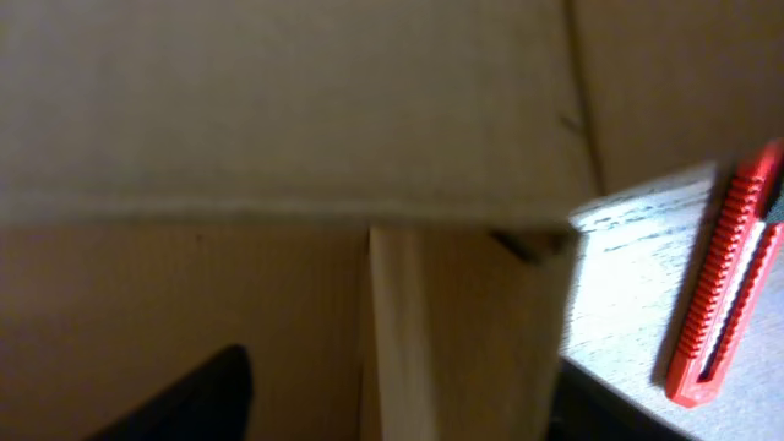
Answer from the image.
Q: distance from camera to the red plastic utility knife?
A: Approximately 157 mm
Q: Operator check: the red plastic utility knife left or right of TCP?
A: Right
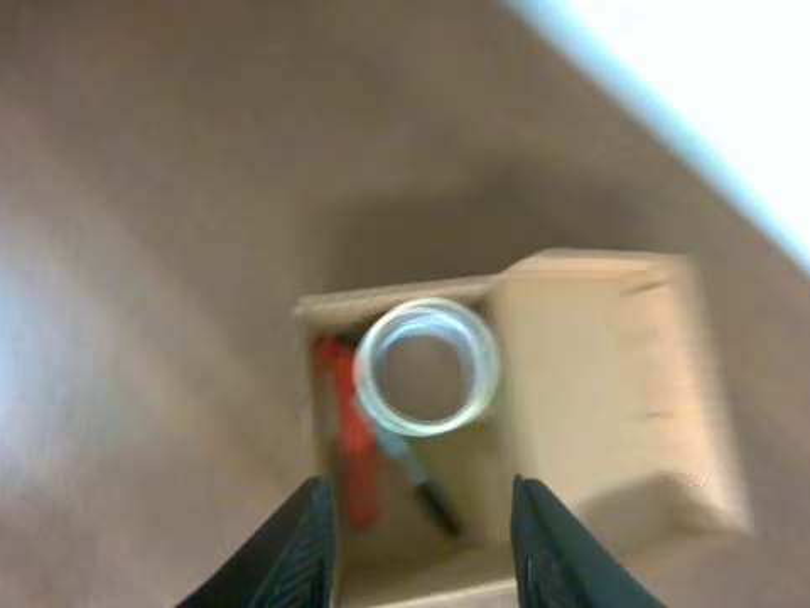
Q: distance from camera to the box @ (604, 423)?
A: Approximately 351 mm
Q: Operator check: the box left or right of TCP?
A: Right
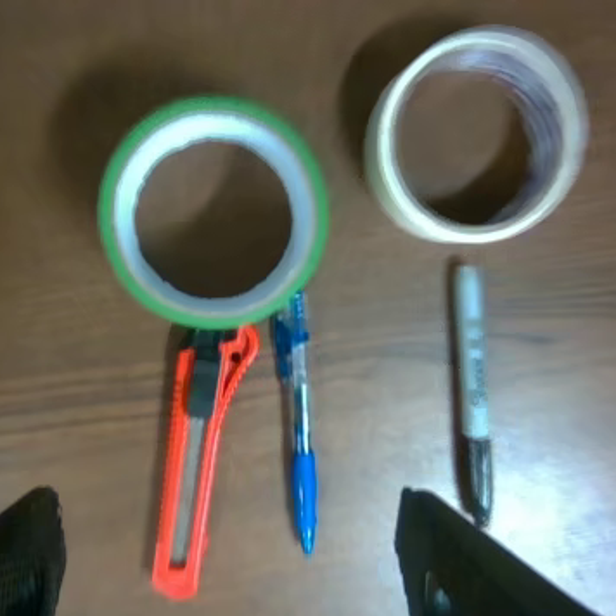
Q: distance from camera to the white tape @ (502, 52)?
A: Approximately 249 mm
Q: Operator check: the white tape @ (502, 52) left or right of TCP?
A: Right
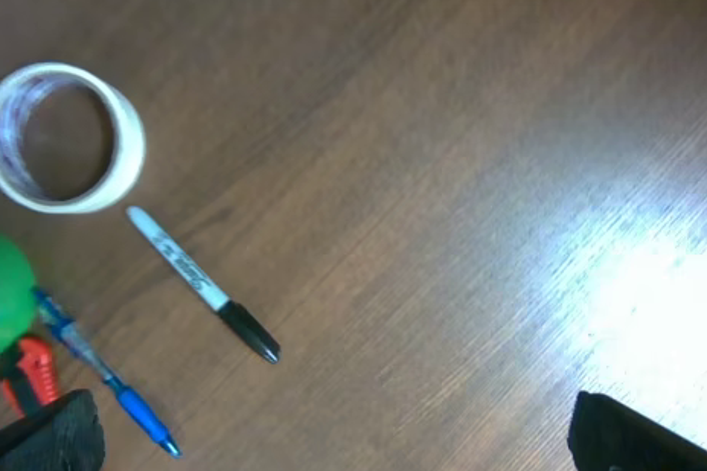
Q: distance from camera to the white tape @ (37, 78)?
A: Approximately 302 mm
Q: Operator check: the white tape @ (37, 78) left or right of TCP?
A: Left
